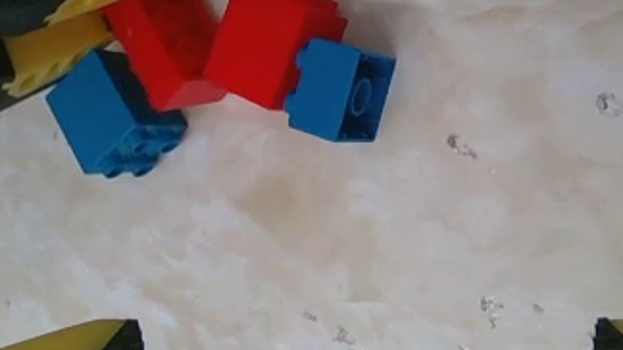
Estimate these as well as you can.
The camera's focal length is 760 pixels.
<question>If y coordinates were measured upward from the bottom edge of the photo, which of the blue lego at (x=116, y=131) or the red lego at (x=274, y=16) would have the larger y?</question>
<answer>the red lego</answer>
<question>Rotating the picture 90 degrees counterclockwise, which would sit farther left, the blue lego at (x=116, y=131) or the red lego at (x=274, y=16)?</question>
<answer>the red lego</answer>
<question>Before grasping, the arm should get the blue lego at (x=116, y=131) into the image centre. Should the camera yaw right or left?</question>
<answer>left</answer>
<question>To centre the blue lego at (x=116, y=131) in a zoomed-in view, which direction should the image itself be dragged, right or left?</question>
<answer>right</answer>
